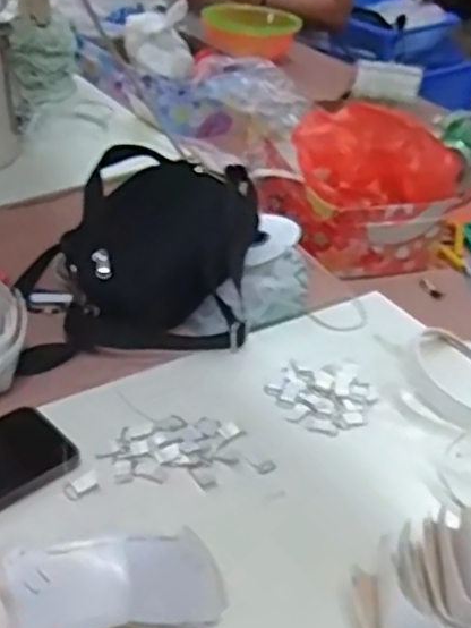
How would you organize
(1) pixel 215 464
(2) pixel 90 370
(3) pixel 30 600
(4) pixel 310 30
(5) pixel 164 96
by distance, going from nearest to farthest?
(3) pixel 30 600 < (1) pixel 215 464 < (2) pixel 90 370 < (5) pixel 164 96 < (4) pixel 310 30

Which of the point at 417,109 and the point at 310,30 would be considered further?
the point at 310,30

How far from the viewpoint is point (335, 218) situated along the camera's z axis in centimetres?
93.9

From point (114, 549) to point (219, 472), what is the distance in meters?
0.139

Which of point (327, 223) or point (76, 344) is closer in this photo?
point (76, 344)

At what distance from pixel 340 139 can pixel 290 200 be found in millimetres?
113

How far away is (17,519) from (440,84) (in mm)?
1832

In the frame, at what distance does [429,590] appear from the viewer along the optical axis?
47.0 cm

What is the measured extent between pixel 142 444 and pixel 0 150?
0.503 meters

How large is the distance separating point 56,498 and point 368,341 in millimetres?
331

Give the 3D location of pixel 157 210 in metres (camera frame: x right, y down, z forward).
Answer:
(-0.079, -0.105, 0.797)

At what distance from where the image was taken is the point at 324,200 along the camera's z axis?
944 mm

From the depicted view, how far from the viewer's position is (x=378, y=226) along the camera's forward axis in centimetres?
94.9

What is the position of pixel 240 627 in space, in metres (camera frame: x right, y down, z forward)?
(0.003, 0.197, 0.477)

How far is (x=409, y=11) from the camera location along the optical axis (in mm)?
2252

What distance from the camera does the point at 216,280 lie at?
79.6cm

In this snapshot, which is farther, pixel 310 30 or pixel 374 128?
pixel 310 30

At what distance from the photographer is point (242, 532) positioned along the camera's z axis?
542 millimetres

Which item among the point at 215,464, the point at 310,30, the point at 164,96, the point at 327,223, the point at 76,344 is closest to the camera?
the point at 215,464

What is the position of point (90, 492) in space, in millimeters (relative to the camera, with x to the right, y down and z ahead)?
(-106, 130, 555)

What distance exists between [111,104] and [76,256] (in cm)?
39.6

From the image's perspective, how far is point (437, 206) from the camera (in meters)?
0.960

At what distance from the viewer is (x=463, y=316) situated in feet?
3.104
